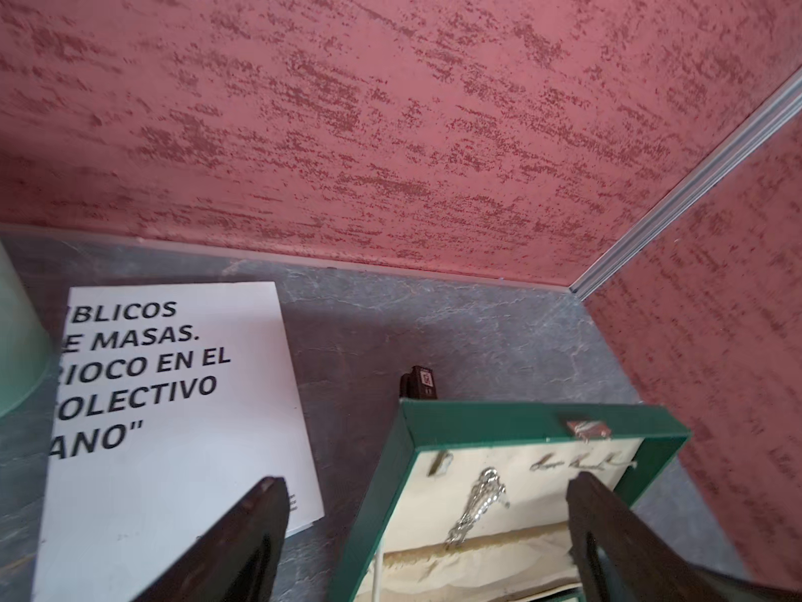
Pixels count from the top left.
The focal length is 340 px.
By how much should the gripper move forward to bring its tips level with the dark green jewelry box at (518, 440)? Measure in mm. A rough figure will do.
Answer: ~67 mm
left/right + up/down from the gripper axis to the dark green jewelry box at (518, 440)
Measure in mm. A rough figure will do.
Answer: right 49 mm and down 56 mm
